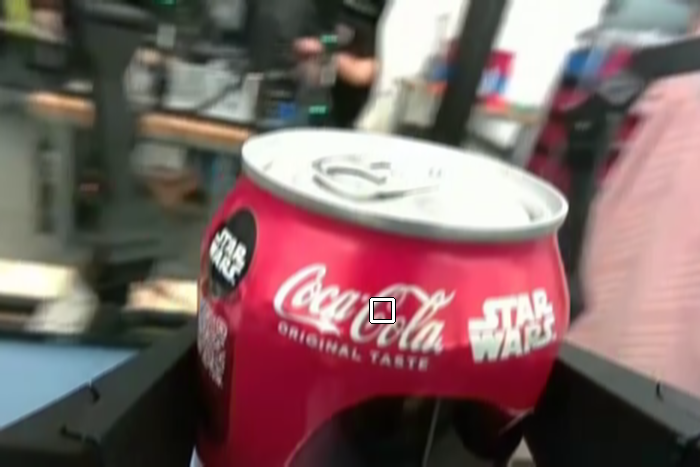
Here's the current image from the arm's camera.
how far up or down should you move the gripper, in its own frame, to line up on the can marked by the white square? Up by 26 millimetres
